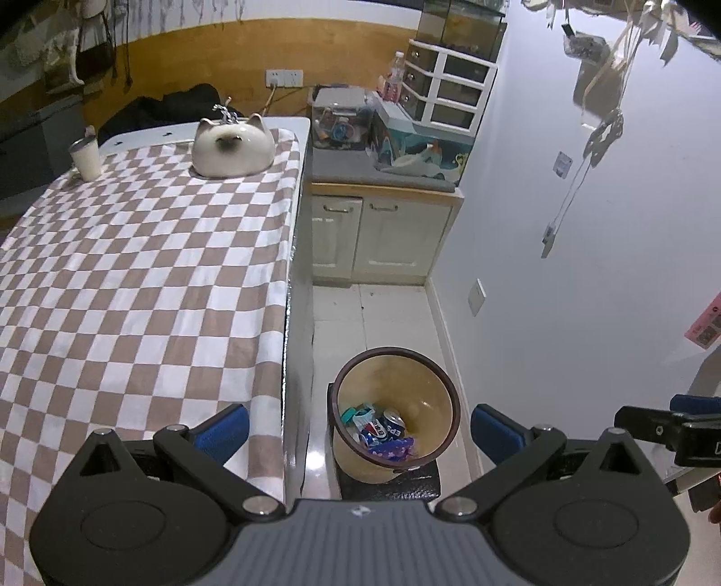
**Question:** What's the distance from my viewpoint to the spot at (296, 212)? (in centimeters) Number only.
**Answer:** 53.6

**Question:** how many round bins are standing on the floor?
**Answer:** just one

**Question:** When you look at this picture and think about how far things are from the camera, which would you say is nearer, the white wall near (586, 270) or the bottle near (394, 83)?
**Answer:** white wall

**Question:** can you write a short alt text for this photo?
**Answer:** a black gripper points toward an open bin on a tiled floor, between a cloth-covered table and a plain wall.

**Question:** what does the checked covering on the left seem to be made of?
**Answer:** it looks like fabric, with soft folds along the edge.

